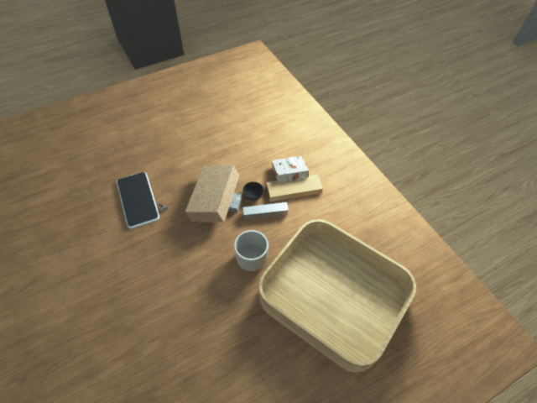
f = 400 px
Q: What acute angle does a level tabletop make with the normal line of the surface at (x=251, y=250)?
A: 90 degrees
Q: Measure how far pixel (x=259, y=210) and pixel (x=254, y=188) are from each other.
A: 8 centimetres
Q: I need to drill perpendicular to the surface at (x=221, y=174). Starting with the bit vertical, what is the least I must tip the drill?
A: 18 degrees
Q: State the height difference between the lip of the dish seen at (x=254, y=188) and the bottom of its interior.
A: 2 centimetres
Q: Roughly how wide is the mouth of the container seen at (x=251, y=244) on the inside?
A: 6 centimetres
